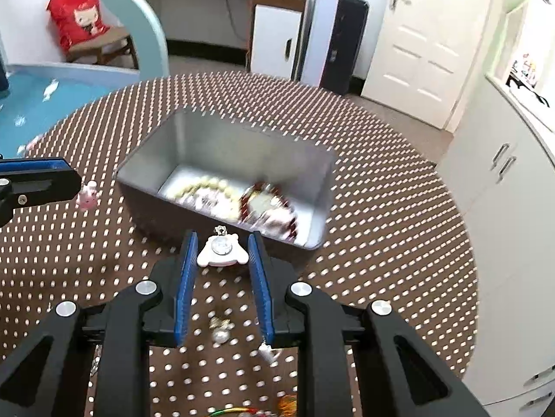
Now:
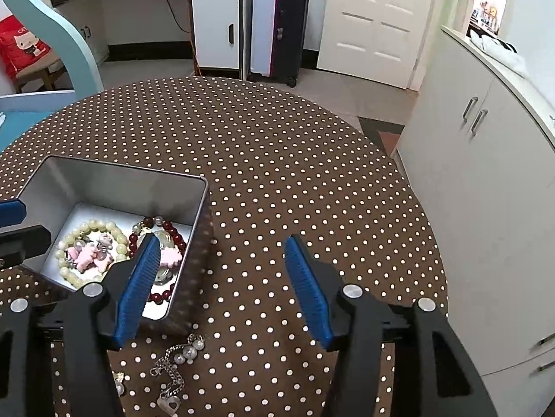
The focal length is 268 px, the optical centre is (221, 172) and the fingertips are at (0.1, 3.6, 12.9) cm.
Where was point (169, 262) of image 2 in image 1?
[283, 220]
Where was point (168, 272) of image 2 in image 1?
[280, 229]
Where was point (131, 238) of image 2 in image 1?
[243, 198]
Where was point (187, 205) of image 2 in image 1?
[298, 176]
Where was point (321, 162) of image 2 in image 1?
[385, 171]
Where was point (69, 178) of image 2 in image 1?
[189, 134]
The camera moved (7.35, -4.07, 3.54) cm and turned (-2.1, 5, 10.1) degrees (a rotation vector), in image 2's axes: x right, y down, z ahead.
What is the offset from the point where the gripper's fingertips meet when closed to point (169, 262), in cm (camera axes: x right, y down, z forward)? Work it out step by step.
Same point in image 1: (283, 220)
Lens distortion: small
Corrected for the turn = (283, 220) rotated by (2.1, -5, -10.1) degrees = (265, 200)
Parallax in x = 265 − 169 = 96 px
Pixels from centre = 265 − 221 = 44 px
Depth = (focal length × move right − pixels from centre × move ahead) ÷ parallax = (268 × 7.35 − 44 × 3.54) ÷ 96 = (1969.8 − 155.76) ÷ 96 = 1814.04 ÷ 96 = 18.9 cm
Right of the camera ≈ -3.9 cm
Down from the camera ≈ 6.6 cm
Offset = (right, down, depth) − fingertips = (-3.9, 6.6, 18.9) − (0.1, 3.6, 12.9) = (-4.0, 3.0, 6.0) cm
Would the fingertips close on that exact spot? no
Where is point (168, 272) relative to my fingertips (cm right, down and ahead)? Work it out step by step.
Same point in image 1: (280, 229)
Lens distortion: small
Corrected for the turn = (280, 229) rotated by (2.1, -5, -10.1) degrees = (264, 209)
Parallax in x = 264 − 168 = 96 px
Pixels from centre = 264 − 221 = 43 px
Depth = (focal length × move right − pixels from centre × move ahead) ÷ parallax = (268 × 7.35 − 43 × 3.54) ÷ 96 = (1969.8 − 152.22) ÷ 96 = 1817.58 ÷ 96 = 18.9 cm
Right of the camera ≈ -4.0 cm
Down from the camera ≈ 7.5 cm
Offset = (right, down, depth) − fingertips = (-4.0, 7.5, 18.9) − (0.1, 3.6, 12.9) = (-4.1, 3.9, 6.0) cm
Would the fingertips close on that exact spot? no
